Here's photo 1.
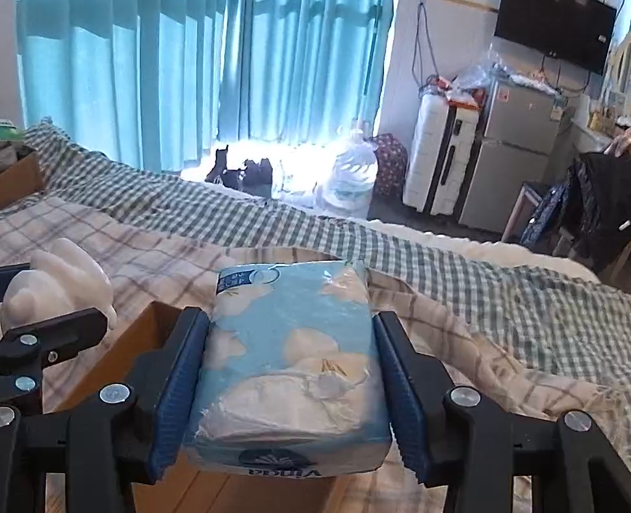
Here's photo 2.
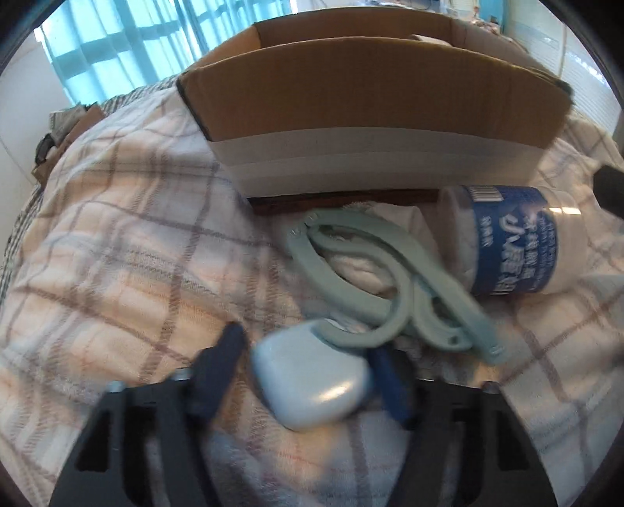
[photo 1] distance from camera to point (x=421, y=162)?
about 6.3ft

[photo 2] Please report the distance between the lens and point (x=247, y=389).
about 0.3ft

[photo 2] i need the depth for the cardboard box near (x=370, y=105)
about 0.3ft

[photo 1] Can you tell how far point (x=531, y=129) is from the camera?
about 5.6ft

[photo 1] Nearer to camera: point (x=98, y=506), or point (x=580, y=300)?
point (x=98, y=506)

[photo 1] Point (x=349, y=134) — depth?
about 6.7ft

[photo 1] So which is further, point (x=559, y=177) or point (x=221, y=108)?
point (x=221, y=108)

